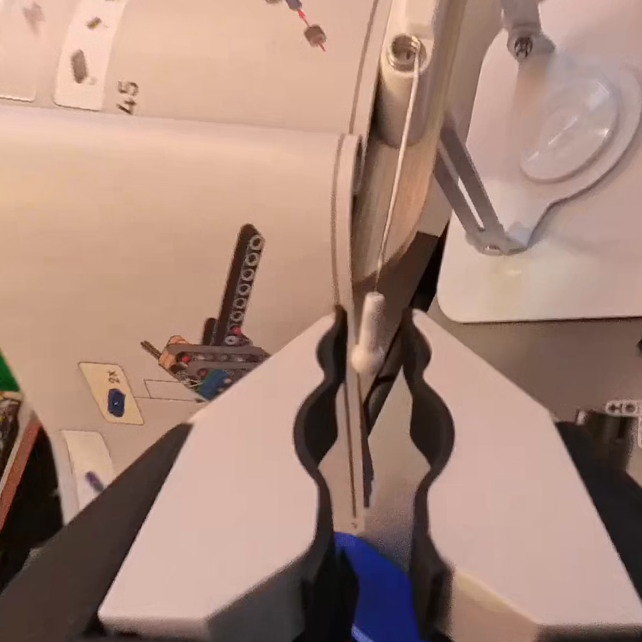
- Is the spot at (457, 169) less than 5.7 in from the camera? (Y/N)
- N
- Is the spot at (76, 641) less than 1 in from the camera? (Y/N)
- N
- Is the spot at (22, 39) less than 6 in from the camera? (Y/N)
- N
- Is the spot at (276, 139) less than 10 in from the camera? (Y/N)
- Y
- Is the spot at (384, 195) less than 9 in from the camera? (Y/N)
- Y
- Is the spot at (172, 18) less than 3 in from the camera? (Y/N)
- N
